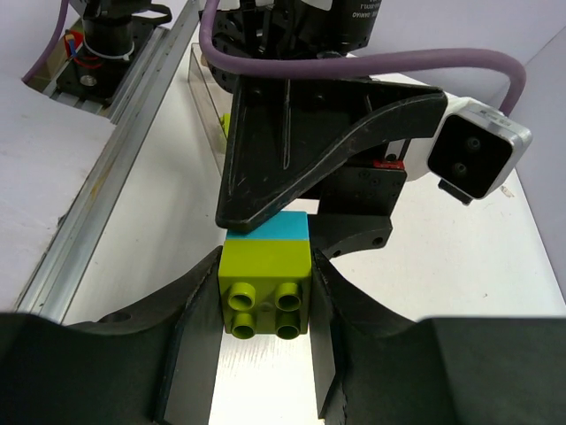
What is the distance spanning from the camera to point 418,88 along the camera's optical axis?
16.3 cm

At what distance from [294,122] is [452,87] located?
0.839m

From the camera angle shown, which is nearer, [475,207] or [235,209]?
[235,209]

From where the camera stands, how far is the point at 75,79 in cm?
45.8

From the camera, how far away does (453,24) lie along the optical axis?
2.369ft

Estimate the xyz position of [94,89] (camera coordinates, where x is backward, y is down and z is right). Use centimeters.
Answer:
(-46.1, -17.2, -25.4)

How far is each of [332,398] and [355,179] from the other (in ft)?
0.492

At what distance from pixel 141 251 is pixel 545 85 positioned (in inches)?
33.05

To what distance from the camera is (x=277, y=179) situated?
0.137 metres

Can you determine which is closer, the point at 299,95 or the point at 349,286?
the point at 349,286

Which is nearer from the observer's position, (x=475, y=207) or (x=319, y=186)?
(x=319, y=186)

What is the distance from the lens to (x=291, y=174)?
0.139m

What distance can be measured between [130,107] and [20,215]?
205 millimetres

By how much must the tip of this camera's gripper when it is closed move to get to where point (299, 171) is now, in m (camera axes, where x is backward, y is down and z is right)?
(0.009, -0.035, 0.013)

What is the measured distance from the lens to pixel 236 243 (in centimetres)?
12.7

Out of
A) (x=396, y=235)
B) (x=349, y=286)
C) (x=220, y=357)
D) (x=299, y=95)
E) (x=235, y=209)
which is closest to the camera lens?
(x=349, y=286)

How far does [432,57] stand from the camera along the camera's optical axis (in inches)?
5.25

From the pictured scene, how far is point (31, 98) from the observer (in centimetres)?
42.8

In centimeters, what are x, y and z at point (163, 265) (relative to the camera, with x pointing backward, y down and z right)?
(-38.0, 5.2, -13.2)

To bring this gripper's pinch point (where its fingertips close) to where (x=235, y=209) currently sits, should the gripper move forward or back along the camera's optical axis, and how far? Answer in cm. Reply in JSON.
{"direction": "back", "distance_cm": 2.2}

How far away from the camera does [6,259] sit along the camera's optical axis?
32.9 centimetres

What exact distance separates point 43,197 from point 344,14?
0.353 meters

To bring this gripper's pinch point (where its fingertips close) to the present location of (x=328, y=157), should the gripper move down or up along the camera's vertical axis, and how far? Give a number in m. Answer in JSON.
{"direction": "up", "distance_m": 0.042}

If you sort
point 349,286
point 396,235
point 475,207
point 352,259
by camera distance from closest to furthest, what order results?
point 349,286, point 352,259, point 396,235, point 475,207

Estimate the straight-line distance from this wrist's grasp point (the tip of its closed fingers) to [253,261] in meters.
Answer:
0.031

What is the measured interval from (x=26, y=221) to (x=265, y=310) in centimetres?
34.6

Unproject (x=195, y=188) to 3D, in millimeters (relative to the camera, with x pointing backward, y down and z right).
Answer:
(-445, -38, -112)
